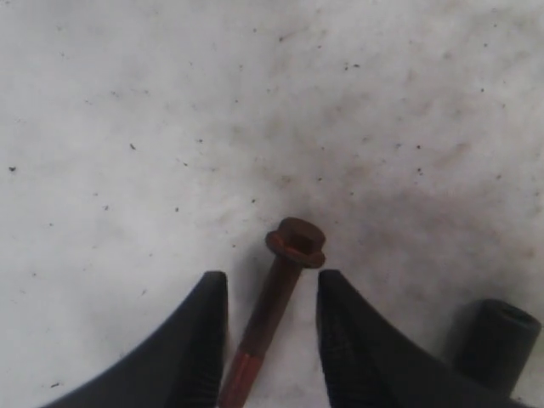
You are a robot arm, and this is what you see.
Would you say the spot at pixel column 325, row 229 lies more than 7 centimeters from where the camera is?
Yes
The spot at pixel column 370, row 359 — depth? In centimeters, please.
Roughly 7.4 centimeters.
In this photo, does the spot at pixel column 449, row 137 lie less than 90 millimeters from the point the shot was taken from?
No
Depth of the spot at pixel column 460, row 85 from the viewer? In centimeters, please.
Estimated at 13.2 centimeters.
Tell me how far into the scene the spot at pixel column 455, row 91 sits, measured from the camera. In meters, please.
It's about 0.132 meters away.
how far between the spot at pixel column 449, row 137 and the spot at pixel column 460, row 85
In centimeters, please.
1.6 centimeters
